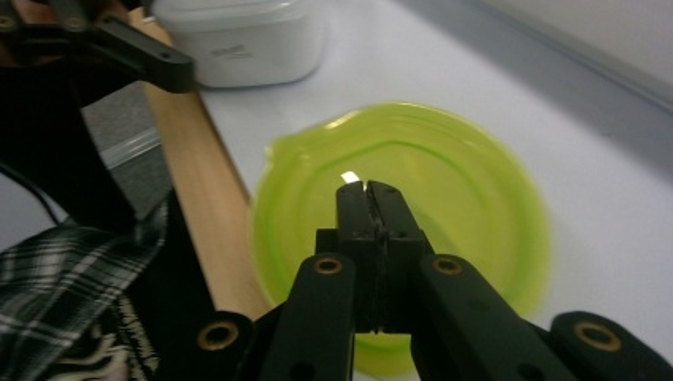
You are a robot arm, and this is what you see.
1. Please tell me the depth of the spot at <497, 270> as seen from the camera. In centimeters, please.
15.3 cm
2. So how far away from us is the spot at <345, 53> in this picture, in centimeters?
28.0 cm
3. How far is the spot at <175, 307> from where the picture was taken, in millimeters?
263 mm
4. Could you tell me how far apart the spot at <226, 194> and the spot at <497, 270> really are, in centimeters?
17.7 cm
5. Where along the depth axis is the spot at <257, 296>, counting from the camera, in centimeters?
19.9 cm
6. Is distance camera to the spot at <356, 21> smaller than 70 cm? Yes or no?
yes
